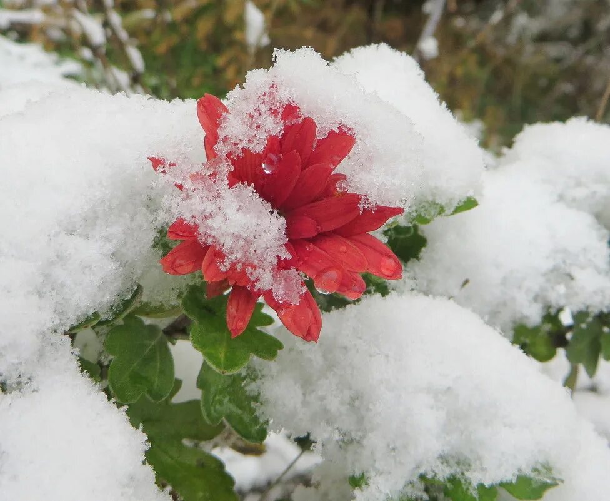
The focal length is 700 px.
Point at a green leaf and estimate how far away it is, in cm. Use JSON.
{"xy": [220, 335], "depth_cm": 16.1}
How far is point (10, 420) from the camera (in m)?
0.145
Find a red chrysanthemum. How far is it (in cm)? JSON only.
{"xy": [306, 221], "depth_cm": 15.1}
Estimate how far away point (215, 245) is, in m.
0.146
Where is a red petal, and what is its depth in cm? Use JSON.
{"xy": [331, 211], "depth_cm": 15.0}
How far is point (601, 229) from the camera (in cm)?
23.4
